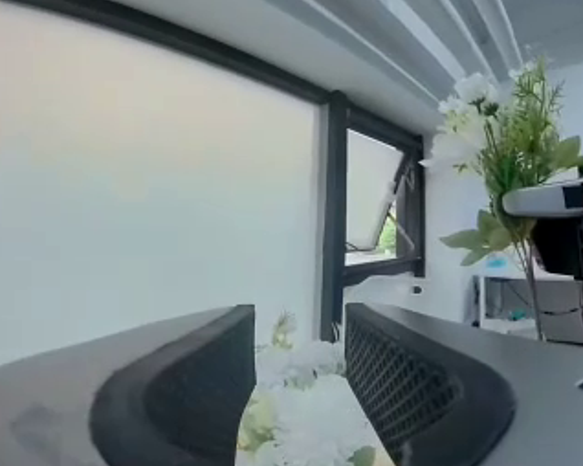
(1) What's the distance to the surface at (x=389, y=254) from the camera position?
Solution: Approx. 1.779 metres.
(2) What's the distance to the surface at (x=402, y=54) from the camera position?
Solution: Approx. 1.039 metres.
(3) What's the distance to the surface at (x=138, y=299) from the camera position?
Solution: Approx. 0.810 metres.
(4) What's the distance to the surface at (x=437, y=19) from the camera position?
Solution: Approx. 0.801 metres.
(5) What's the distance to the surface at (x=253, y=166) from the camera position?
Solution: Approx. 1.023 metres.
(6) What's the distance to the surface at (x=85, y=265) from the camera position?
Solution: Approx. 0.703 metres.
